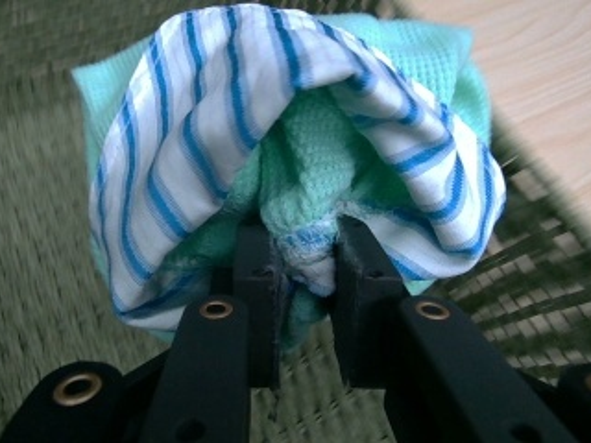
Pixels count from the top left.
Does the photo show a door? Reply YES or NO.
NO
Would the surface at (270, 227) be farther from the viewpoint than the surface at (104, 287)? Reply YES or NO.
NO
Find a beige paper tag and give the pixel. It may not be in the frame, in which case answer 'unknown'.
unknown
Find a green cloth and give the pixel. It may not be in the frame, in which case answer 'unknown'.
(307, 167)
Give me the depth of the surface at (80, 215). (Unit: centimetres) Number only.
24.6
